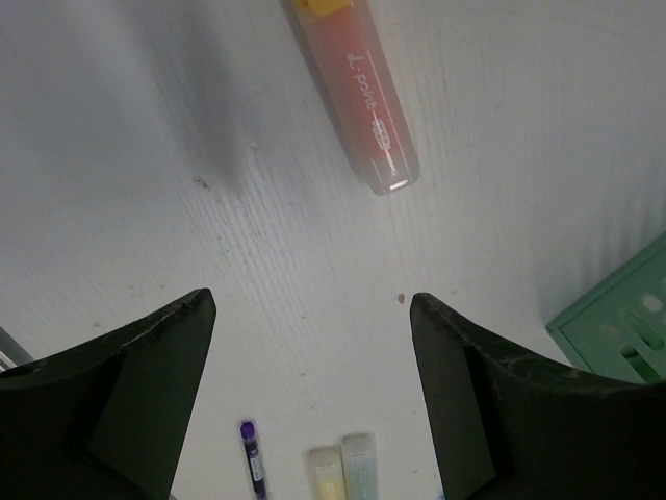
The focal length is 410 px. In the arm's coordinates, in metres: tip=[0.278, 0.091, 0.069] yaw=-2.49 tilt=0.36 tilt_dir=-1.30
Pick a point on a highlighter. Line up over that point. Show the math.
Highlighter: at (338, 26)
Going straight down, the gripper lands at: (299, 231)
Offset right in the image ≈ 0.016 m
Offset up in the image ≈ 0.086 m
Image right, in the arm's axes = (cos(yaw), sin(yaw)) = (cos(-2.49), sin(-2.49)) = (-0.795, -0.606)
Image up, in the arm's axes = (-sin(yaw), cos(yaw)) = (0.606, -0.795)
Move = offset right × image right + offset up × image up = 0.016 × (-0.795, -0.606) + 0.086 × (0.606, -0.795) = (0.039, -0.078) m
New position = tip + move = (0.278, 0.091) + (0.039, -0.078) = (0.317, 0.013) m
Distance to move = √(0.039² + (-0.078)²) = 0.087 m
Lined up before moving (within 0.02 m)? 0.087 ≥ 0.02, so no
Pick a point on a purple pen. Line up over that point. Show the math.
Purple pen: at (248, 429)
Going straight down, the gripper lands at: (299, 231)
Offset right in the image ≈ -0.040 m
Offset up in the image ≈ -0.149 m
Image right, in the arm's axes = (cos(yaw), sin(yaw)) = (cos(-2.49), sin(-2.49)) = (-0.795, -0.606)
Image up, in the arm's axes = (-sin(yaw), cos(yaw)) = (0.606, -0.795)
Move = offset right × image right + offset up × image up = -0.040 × (-0.795, -0.606) + (-0.149) × (0.606, -0.795) = (-0.058, 0.143) m
New position = tip + move = (0.278, 0.091) + (-0.058, 0.143) = (0.220, 0.234) m
Distance to move = √((-0.058)² + 0.143²) = 0.154 m
Lined up before moving (within 0.02 m)? 0.154 ≥ 0.02, so no
